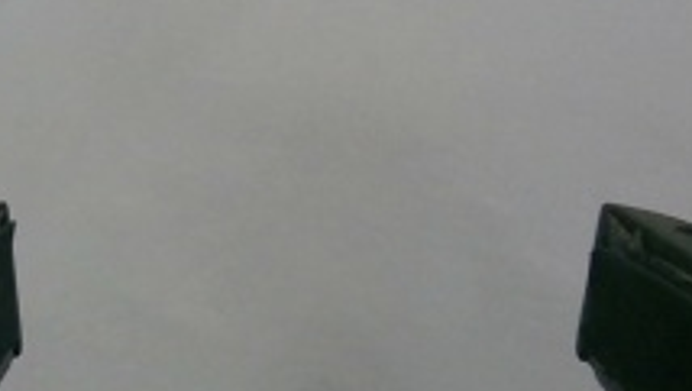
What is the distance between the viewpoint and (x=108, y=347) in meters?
0.148

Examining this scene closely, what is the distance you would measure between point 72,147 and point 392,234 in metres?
0.086

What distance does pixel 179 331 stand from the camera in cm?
15.2

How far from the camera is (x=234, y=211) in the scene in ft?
0.558

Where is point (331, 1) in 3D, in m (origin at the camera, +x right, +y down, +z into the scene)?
(-0.005, -0.058, 0.214)

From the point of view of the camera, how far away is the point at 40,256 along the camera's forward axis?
0.522 feet

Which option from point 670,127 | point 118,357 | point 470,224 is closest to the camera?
point 118,357

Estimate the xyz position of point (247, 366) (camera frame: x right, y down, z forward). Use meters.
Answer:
(-0.021, 0.037, 0.149)

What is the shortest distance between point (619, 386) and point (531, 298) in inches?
2.82

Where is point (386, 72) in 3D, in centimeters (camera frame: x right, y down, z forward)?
(1.0, -3.4, 19.9)

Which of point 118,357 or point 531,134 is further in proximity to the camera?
point 531,134

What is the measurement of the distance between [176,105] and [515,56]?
0.311ft

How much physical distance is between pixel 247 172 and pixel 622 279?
0.345 feet

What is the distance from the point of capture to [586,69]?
204 mm

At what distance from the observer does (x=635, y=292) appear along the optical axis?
0.089m

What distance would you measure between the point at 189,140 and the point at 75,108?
0.114ft

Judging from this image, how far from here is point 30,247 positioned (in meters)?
0.161

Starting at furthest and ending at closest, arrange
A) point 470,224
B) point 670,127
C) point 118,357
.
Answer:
point 670,127
point 470,224
point 118,357

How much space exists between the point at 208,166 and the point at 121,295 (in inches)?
1.61

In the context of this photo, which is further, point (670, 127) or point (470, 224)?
point (670, 127)

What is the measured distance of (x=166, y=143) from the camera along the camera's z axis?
0.181 metres

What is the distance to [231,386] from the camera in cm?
14.6

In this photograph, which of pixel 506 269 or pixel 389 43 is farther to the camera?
pixel 389 43
